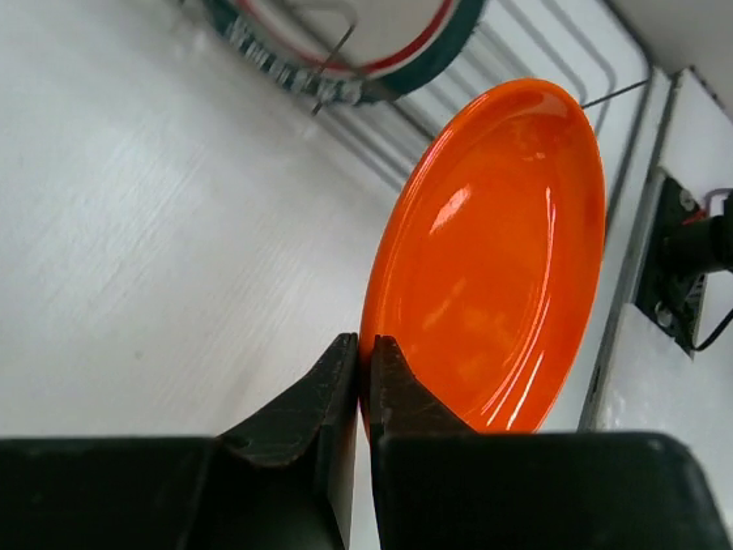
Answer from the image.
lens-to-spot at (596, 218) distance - 8.3 inches
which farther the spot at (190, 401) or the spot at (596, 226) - the spot at (190, 401)
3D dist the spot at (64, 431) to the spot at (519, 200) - 10.4 inches
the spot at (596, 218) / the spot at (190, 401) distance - 9.8 inches
